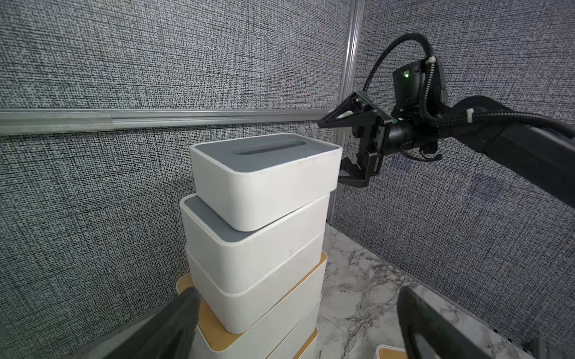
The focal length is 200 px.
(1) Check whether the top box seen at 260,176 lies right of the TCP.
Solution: No.
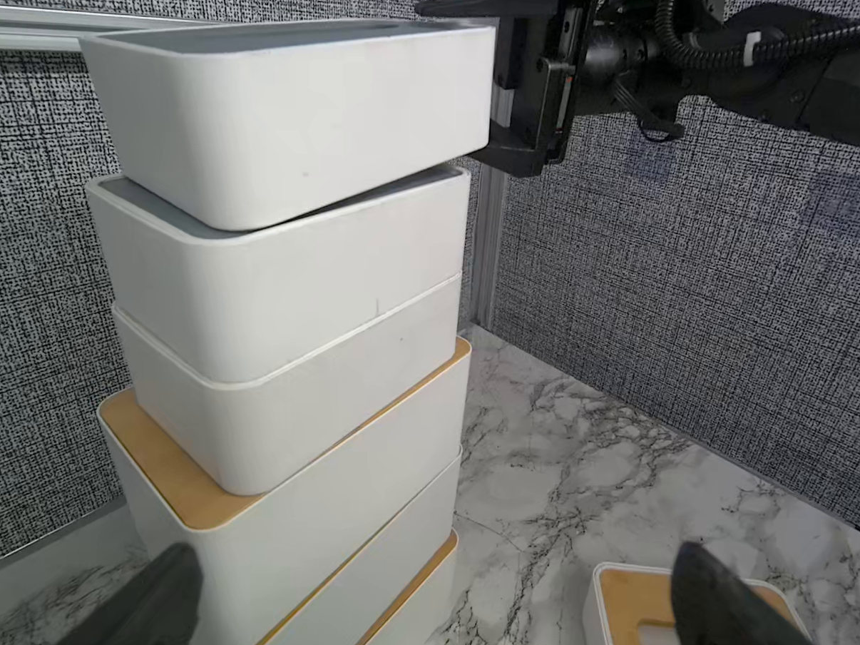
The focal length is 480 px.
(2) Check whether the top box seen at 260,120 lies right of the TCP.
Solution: No.
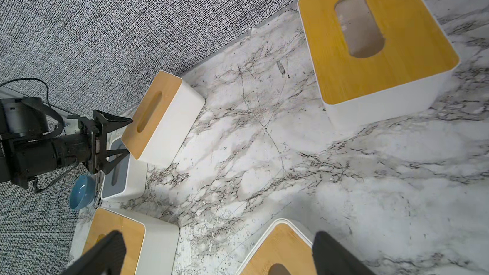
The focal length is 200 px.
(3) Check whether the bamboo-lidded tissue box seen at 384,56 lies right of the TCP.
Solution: Yes.
